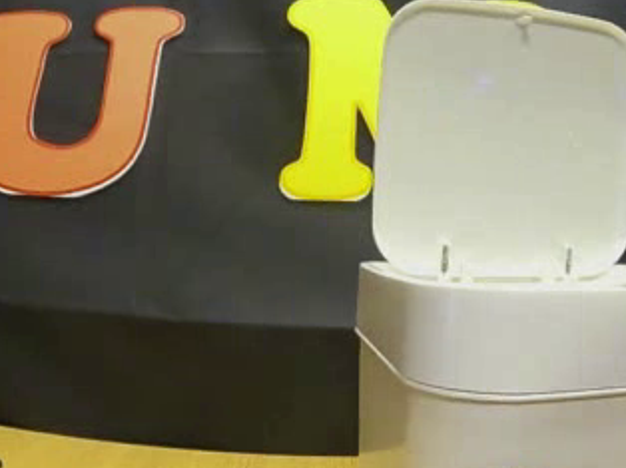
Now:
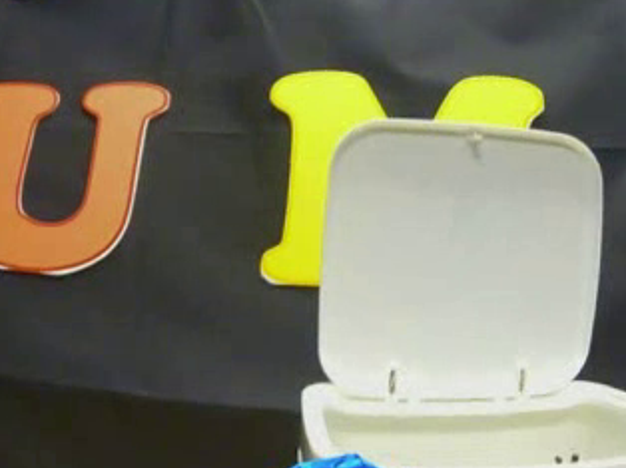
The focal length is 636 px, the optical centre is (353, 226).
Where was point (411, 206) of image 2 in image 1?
[460, 87]
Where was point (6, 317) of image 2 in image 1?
[17, 244]
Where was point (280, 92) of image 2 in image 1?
[297, 13]
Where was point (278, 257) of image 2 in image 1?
[298, 173]
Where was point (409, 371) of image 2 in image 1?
[460, 250]
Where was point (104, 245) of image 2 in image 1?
[119, 166]
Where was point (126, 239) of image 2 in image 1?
[142, 159]
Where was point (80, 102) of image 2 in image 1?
[93, 27]
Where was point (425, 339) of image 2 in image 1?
[473, 223]
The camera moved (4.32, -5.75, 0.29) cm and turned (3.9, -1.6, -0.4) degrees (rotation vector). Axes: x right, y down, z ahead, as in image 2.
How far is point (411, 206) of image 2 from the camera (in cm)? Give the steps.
Same point in image 1: (460, 87)
Lens distortion: too large to triangulate
Depth ~ 39.0 cm
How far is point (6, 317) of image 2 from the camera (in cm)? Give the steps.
Same point in image 1: (17, 244)
Lens distortion: too large to triangulate
Depth ~ 69.8 cm
